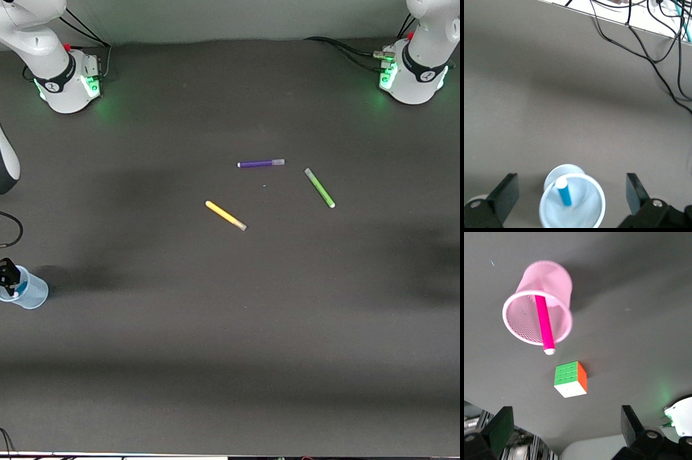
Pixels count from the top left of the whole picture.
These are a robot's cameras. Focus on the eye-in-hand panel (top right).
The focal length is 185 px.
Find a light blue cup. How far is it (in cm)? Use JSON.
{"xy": [589, 211], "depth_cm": 29.3}
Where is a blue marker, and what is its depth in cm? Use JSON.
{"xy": [564, 194], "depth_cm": 24.5}
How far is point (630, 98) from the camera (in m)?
0.396
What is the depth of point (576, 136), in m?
0.362
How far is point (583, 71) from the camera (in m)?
0.386
